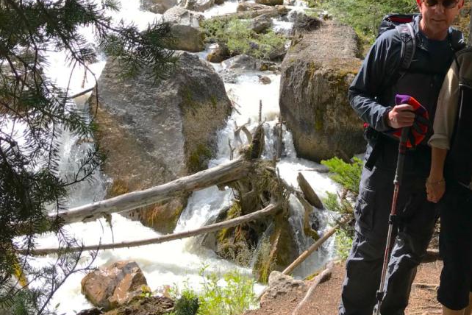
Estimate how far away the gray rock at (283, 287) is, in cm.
460.2
